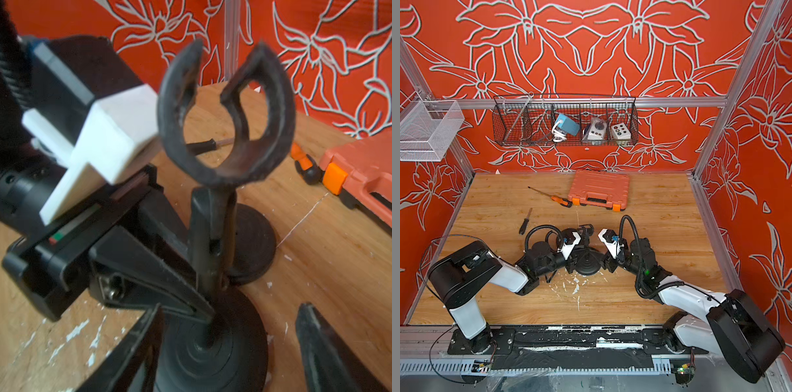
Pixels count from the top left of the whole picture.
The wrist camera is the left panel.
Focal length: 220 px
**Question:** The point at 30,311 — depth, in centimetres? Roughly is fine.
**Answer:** Around 26 cm.

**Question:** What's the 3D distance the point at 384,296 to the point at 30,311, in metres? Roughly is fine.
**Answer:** Close to 0.38 m.

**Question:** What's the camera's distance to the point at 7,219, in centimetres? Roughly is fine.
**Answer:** 16 cm.

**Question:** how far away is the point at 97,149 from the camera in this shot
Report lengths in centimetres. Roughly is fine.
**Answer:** Depth: 9 cm.

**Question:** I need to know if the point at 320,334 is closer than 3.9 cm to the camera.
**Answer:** No.

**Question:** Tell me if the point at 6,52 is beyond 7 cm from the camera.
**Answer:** Yes.

